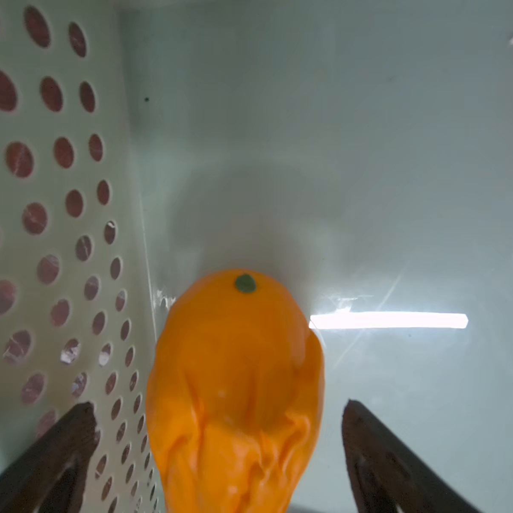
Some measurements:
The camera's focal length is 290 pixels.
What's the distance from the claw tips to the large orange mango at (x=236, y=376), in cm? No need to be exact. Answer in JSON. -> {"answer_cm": 2}
